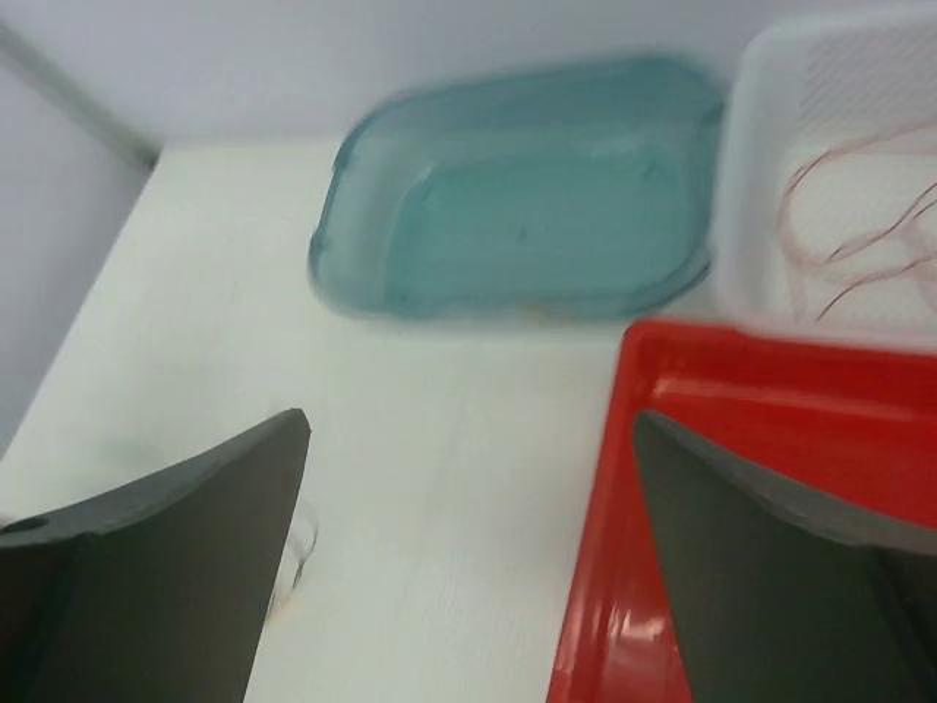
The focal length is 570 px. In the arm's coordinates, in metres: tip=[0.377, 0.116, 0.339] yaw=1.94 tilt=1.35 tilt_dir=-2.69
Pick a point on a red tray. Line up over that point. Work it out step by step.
Red tray: at (762, 440)
Where the gripper would land: (599, 550)
Gap right in the image ≈ 0.118 m
Gap up in the image ≈ 0.080 m
Image right, in the arm's axes = (cos(yaw), sin(yaw)) = (cos(1.94), sin(1.94)) = (-0.361, 0.933)
Image up, in the arm's axes = (-sin(yaw), cos(yaw)) = (-0.933, -0.361)
Move = gap right × image right + gap up × image up = 0.118 × (-0.361, 0.933) + 0.080 × (-0.933, -0.361) = (-0.117, 0.081) m
Goal = tip + move = (0.377, 0.116) + (-0.117, 0.081) = (0.260, 0.197) m
Distance to move = √((-0.117)² + 0.081²) = 0.142 m
Lined up already (within 0.02 m)? 0.142 ≥ 0.02, so no
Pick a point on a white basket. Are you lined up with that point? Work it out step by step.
White basket: at (776, 117)
Where the gripper would land: (599, 550)
Gap right in the image ≈ 0.173 m
Gap up in the image ≈ 0.326 m
Image right, in the arm's axes = (cos(yaw), sin(yaw)) = (cos(1.94), sin(1.94)) = (-0.361, 0.933)
Image up, in the arm's axes = (-sin(yaw), cos(yaw)) = (-0.933, -0.361)
Move = gap right × image right + gap up × image up = 0.173 × (-0.361, 0.933) + 0.326 × (-0.933, -0.361) = (-0.367, 0.044) m
Goal = tip + move = (0.377, 0.116) + (-0.367, 0.044) = (0.010, 0.160) m
Distance to move = √((-0.367)² + 0.044²) = 0.370 m
Lined up (within 0.02 m)? 0.370 ≥ 0.02, so no
